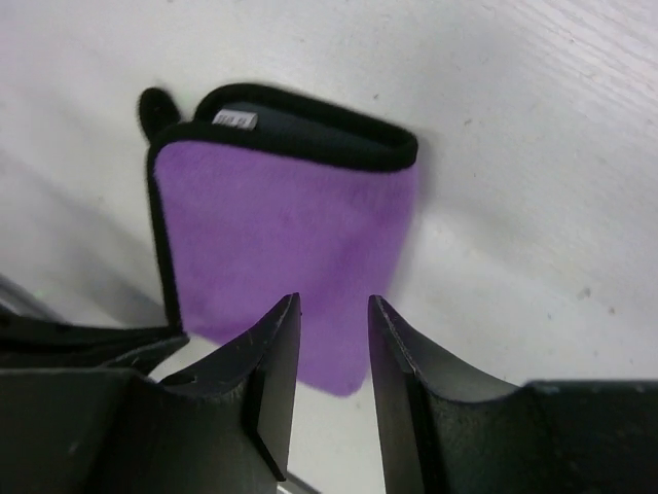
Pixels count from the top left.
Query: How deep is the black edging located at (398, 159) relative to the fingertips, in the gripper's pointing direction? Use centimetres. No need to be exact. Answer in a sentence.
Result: To be level with the black edging located at (398, 159), the gripper must still advance 7 cm.
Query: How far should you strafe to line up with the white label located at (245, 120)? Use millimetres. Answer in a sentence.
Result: To be in line with the white label located at (245, 120), the fingertips should slide 47 mm left.
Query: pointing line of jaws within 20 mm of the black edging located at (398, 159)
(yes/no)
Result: no
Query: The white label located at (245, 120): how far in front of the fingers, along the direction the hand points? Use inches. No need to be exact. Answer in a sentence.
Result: The white label located at (245, 120) lies ahead of the gripper tips, along the gripper axis, by 4 in.
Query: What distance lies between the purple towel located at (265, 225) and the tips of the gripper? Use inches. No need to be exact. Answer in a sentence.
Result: Measured from the fingertips, the purple towel located at (265, 225) is 4 in away.
